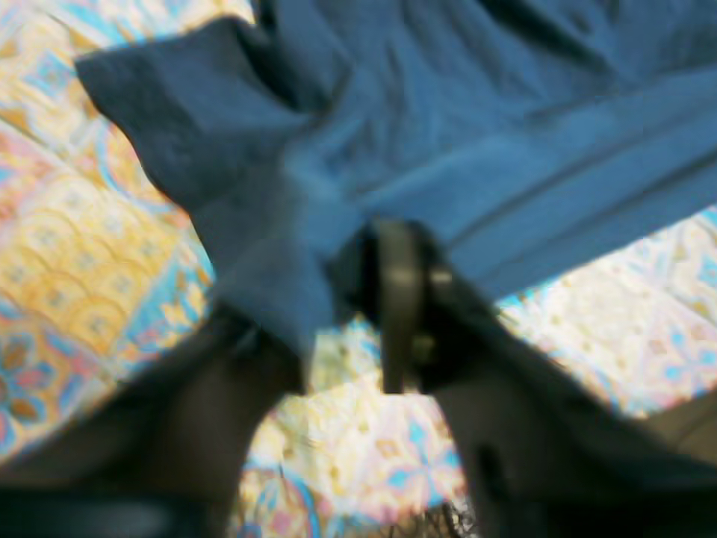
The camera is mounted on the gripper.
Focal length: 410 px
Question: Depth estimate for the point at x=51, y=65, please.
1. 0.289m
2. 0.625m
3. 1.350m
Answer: 1.

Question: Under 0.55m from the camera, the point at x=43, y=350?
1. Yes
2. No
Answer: 1.

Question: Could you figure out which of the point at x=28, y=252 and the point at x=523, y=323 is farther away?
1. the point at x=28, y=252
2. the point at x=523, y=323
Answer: 2.

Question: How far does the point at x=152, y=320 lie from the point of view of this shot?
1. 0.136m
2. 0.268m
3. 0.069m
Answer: 2.

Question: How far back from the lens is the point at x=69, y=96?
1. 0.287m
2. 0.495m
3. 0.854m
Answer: 1.

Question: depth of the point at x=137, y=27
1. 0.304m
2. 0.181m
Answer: 1.

